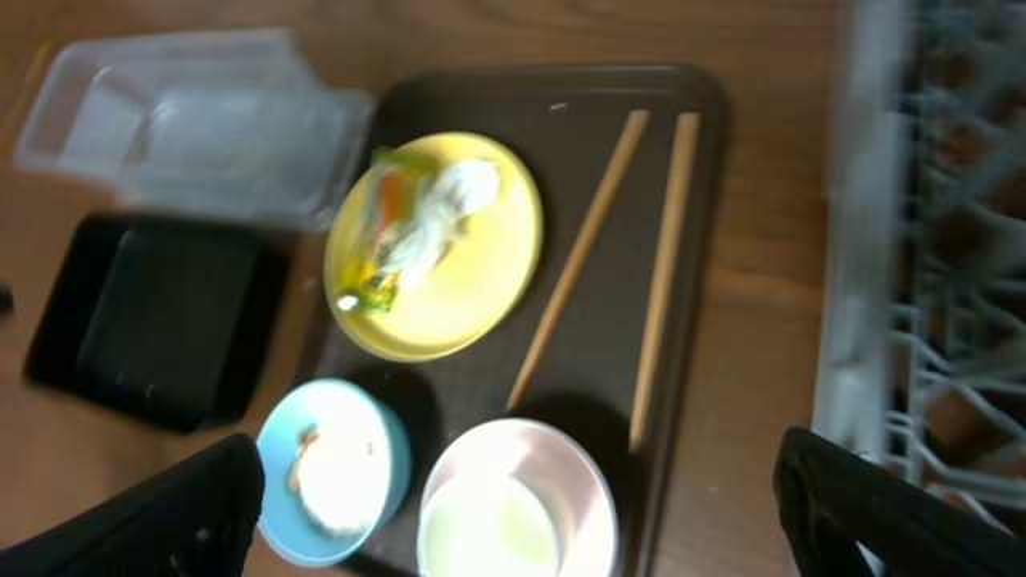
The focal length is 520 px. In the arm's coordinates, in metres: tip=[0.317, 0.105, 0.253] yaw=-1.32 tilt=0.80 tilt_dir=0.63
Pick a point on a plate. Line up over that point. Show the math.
Plate: at (443, 314)
Where the gripper would land: (658, 458)
Offset right in the image ~ -0.154 m
Offset up in the image ~ 0.105 m
Image right, in the arm's axes = (cos(yaw), sin(yaw)) = (cos(-1.32), sin(-1.32)) = (0.248, -0.969)
Image up, in the arm's axes = (-sin(yaw), cos(yaw)) = (0.969, 0.248)
Move = offset right * image right + offset up * image up = -0.154 * (0.248, -0.969) + 0.105 * (0.969, 0.248) = (0.064, 0.175) m
Target = tip + move = (0.317, 0.105) + (0.064, 0.175) = (0.381, 0.280) m
Length of the move = sqrt(0.064**2 + 0.175**2) = 0.186 m
Lined up before moving (within 0.02 m)? 0.186 >= 0.02, so no
